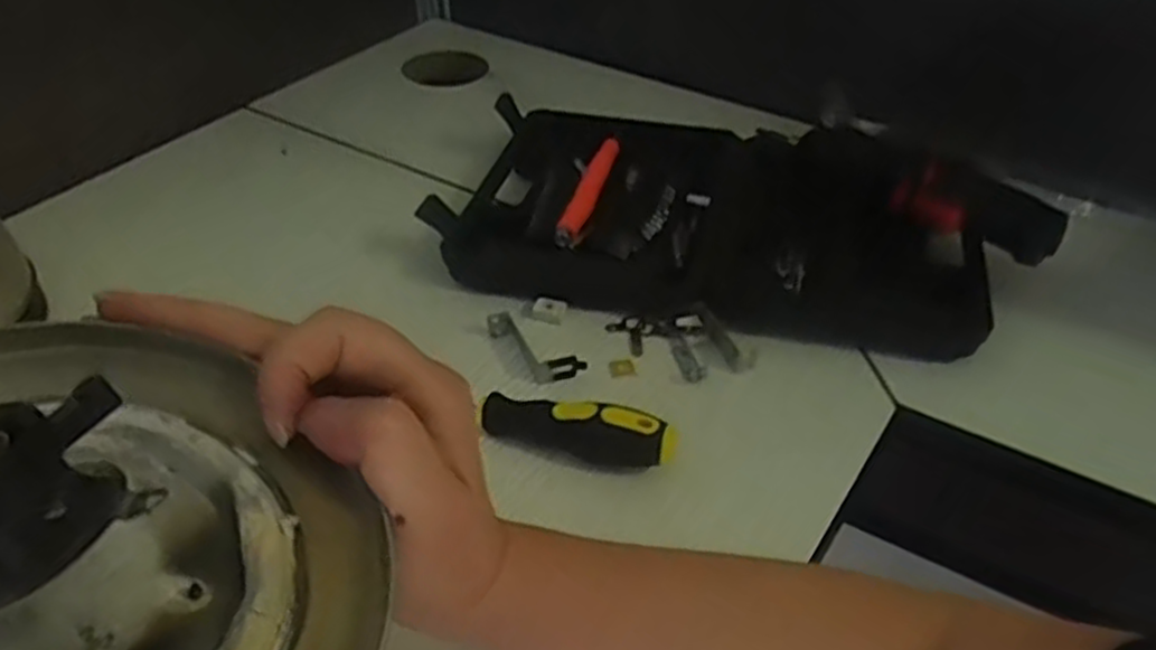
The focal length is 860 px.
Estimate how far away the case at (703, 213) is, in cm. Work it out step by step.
Edges: (480, 183), (1038, 263)
Actual size ~ 37.1 cm
Size in pixels = sqrt((1038 - 480)**2 + (263 - 183)**2) = 564 px
Depth = focal length * actual size / size in pixels = 860 * 37.1 / 564 = 56.6 cm
